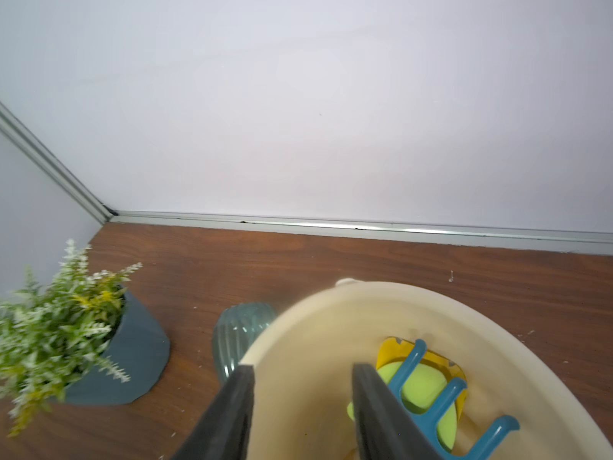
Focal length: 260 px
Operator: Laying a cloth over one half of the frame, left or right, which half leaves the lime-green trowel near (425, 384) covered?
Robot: Right
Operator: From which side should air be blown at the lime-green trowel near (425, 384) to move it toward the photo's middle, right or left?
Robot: Right
